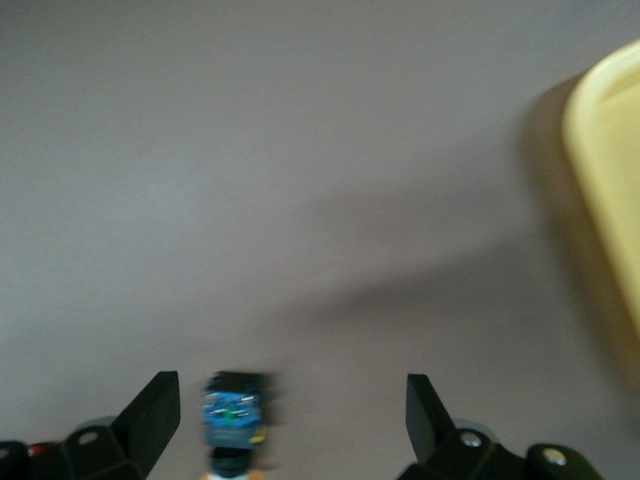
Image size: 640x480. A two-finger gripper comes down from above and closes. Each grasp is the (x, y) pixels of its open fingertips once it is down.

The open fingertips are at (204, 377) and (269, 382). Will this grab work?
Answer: Yes

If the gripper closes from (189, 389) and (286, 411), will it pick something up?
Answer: Yes

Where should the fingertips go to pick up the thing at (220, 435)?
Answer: [[197, 403], [278, 406]]

